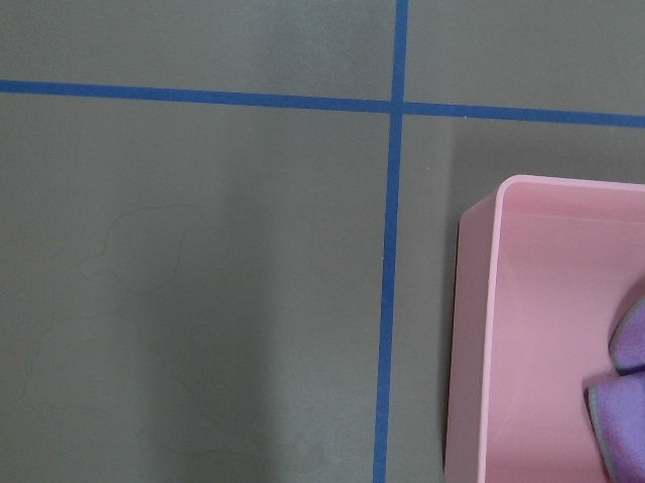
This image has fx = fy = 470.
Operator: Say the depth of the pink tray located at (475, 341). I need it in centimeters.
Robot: 30.0 cm.
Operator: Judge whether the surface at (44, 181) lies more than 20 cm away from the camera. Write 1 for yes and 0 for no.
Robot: 1
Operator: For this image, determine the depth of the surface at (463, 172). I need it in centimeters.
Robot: 37.8 cm.
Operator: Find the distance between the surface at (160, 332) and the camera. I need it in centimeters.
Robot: 37.0 cm.
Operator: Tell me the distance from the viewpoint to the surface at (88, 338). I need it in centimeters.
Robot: 37.0 cm.
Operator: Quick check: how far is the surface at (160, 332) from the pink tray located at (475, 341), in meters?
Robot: 0.237 m.
